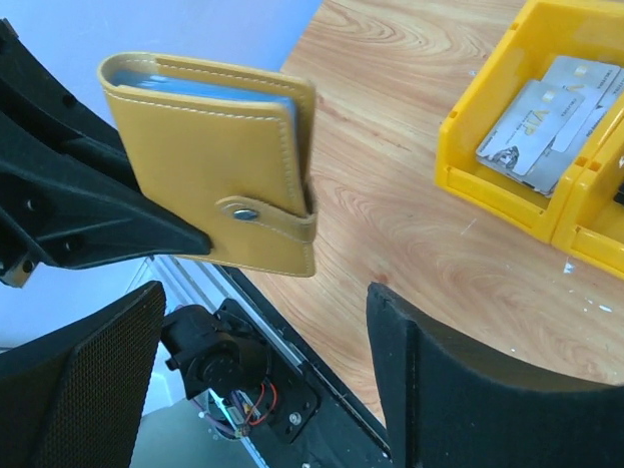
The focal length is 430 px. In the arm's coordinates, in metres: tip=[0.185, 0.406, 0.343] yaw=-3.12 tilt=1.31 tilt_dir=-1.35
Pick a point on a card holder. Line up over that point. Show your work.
Card holder: at (216, 149)
Going straight down, the gripper lands at: (489, 365)
Gap right in the image ~ -0.002 m
Gap up in the image ~ 0.046 m
Image right, in the arm's axes = (cos(yaw), sin(yaw)) = (cos(-3.12), sin(-3.12)) = (-1.000, -0.022)
Image up, in the arm's axes = (-sin(yaw), cos(yaw)) = (0.022, -1.000)
Move = gap right * image right + gap up * image up = -0.002 * (-1.000, -0.022) + 0.046 * (0.022, -1.000) = (0.003, -0.046) m
Goal = tip + move = (0.185, 0.406) + (0.003, -0.046) = (0.188, 0.360) m
Length of the move = sqrt(0.003**2 + (-0.046)**2) = 0.046 m
Already lined up (within 0.02 m)? 0.046 >= 0.02, so no
